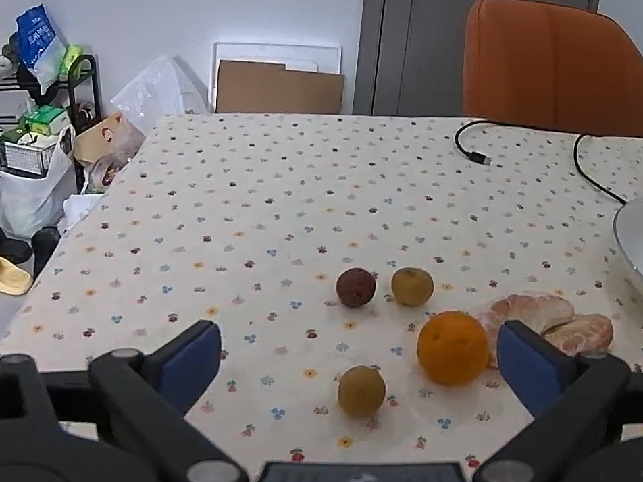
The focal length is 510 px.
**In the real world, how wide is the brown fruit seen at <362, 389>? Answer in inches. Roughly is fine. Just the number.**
1

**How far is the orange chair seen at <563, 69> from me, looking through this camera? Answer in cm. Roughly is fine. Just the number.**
80

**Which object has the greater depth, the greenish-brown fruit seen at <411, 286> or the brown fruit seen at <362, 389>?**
greenish-brown fruit

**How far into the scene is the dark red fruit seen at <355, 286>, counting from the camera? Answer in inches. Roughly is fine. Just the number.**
13

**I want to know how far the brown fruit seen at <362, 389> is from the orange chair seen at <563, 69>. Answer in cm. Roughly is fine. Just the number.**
73

